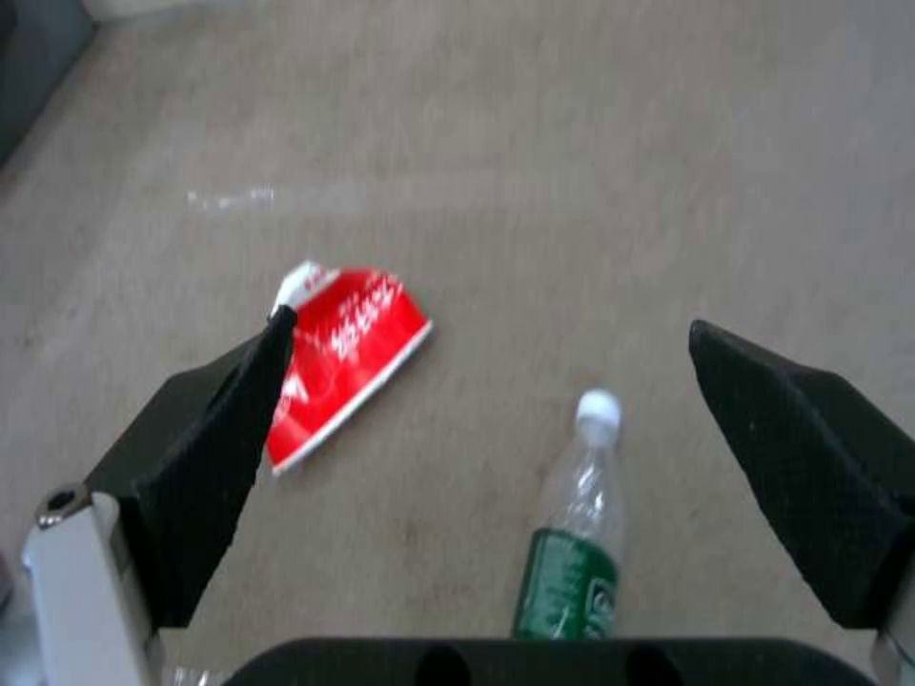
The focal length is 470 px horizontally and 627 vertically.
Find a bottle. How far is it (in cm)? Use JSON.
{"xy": [567, 598], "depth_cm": 26.4}
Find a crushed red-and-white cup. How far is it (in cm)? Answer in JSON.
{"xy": [360, 325], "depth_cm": 41.0}
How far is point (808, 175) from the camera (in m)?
0.44
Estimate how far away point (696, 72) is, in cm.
53.6
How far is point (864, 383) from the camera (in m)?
0.34
